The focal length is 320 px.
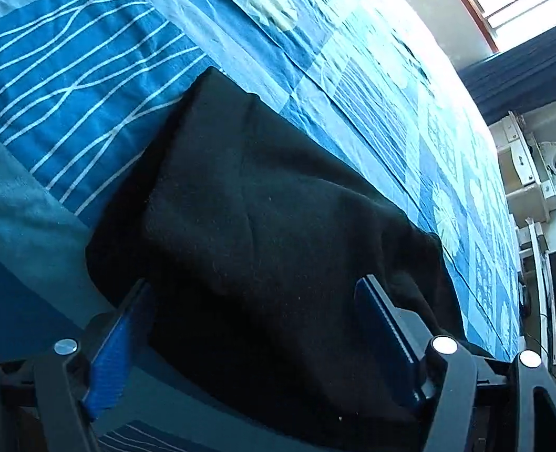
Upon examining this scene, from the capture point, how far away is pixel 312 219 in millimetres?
196

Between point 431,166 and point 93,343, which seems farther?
point 431,166

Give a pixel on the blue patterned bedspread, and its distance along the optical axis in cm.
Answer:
[48, 68], 13.1 cm

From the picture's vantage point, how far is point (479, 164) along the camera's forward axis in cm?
89.0

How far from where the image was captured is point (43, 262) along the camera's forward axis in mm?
120

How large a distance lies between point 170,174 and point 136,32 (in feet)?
0.415

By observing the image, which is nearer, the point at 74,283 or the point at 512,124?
the point at 74,283

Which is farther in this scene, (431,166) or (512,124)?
(512,124)

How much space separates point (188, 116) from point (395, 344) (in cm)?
14.4

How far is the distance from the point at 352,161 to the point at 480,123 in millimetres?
1415

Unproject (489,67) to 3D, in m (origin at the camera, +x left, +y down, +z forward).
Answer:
(-2.065, -1.444, 2.328)

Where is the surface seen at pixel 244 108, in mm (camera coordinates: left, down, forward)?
(20, -72, 188)

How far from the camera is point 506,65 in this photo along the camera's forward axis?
2.229 metres

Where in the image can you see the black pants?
(258, 237)

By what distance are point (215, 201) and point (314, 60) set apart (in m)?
0.260

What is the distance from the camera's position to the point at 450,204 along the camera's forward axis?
0.524 metres

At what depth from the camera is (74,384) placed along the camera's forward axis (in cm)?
6.0

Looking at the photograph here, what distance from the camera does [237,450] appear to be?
0.621 feet

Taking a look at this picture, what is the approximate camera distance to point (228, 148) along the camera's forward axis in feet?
0.560
